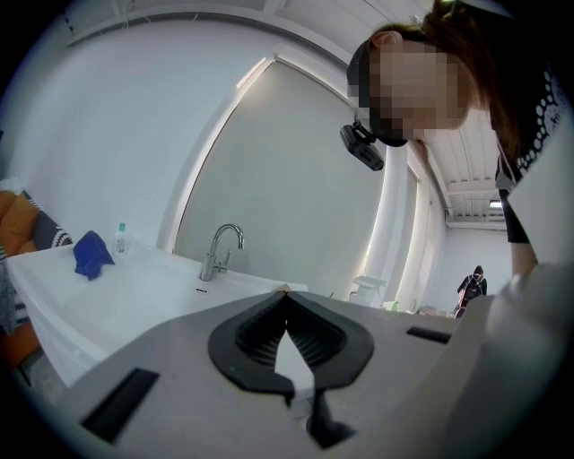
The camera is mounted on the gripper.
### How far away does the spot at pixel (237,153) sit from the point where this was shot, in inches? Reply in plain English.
The spot at pixel (237,153) has a depth from the camera of 28.3 in.

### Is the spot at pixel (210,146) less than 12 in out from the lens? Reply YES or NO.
NO

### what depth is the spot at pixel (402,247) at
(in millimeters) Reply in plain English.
The spot at pixel (402,247) appears at a camera distance of 1515 mm.

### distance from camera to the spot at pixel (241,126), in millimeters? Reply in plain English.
The spot at pixel (241,126) has a depth from the camera of 710 mm.

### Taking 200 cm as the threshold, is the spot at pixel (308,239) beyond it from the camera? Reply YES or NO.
NO

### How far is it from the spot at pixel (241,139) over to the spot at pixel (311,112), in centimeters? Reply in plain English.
Between the spot at pixel (241,139) and the spot at pixel (311,112), the distance is 62.3 cm.

